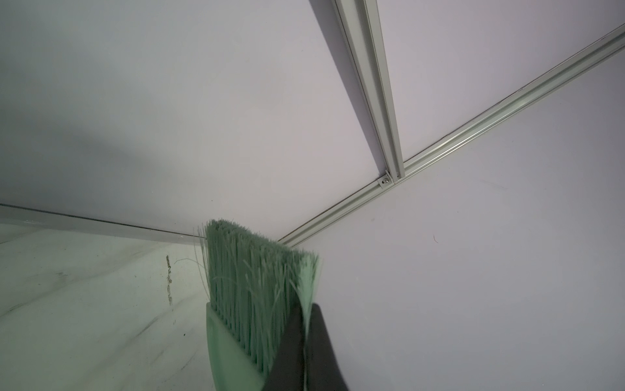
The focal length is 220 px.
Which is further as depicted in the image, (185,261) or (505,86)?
(505,86)

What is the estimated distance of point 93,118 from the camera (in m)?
0.203

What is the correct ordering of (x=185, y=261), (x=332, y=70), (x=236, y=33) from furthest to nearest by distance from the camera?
(x=185, y=261), (x=332, y=70), (x=236, y=33)

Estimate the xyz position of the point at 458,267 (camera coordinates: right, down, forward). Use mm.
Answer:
(318, 146, 460)

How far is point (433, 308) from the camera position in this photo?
46.2 centimetres

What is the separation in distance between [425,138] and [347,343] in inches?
18.67

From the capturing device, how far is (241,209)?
43.2cm

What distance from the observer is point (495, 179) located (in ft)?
1.544

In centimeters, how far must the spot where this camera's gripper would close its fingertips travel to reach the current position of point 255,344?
4.0

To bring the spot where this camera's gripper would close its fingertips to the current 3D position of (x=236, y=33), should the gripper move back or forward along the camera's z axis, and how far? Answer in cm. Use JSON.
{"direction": "forward", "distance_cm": 10.1}

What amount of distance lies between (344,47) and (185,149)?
0.217 metres

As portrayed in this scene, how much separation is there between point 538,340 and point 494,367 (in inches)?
3.36

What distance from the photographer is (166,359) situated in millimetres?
277

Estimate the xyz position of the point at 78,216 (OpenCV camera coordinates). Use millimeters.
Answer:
(-292, 28, 280)

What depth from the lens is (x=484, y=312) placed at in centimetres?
42.4

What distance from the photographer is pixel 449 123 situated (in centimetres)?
46.7

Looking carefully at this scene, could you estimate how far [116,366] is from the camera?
9.26 inches

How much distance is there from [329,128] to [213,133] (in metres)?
0.167

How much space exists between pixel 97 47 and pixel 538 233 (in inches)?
26.67

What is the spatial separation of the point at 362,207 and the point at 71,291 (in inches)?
21.03

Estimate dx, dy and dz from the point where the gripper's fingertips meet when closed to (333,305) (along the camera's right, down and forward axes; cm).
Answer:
(6.9, 21.4, 46.0)

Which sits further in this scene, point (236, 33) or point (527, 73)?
point (527, 73)

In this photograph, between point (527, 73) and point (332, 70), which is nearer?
point (332, 70)

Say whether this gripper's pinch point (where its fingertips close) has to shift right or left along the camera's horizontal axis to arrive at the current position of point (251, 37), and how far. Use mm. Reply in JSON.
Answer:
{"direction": "left", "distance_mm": 50}

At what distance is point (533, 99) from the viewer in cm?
46.2

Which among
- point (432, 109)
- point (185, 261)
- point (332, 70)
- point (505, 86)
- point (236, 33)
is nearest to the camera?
point (236, 33)

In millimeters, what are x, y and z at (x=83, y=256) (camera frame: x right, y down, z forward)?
(-261, 69, 257)
